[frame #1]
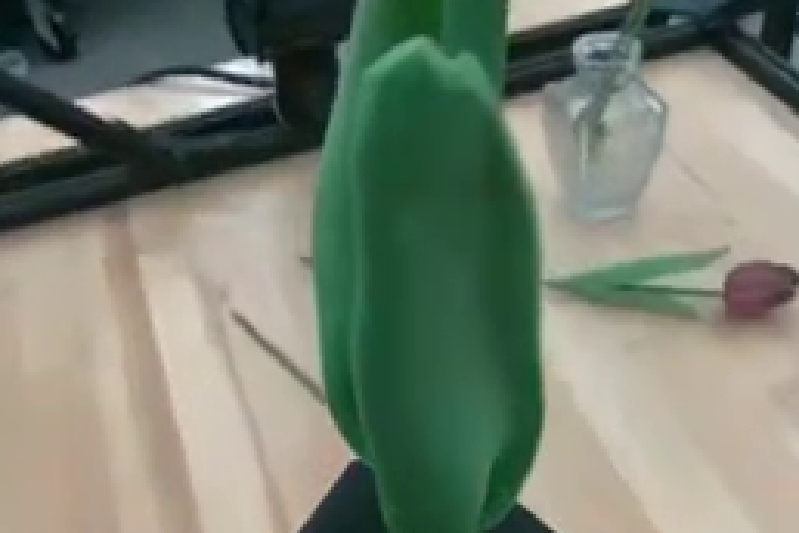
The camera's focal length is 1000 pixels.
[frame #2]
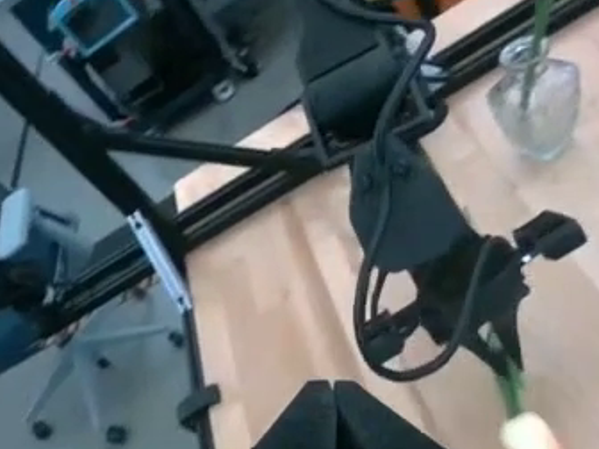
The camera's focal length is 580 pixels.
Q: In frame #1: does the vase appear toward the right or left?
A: right
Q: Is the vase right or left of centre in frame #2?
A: right
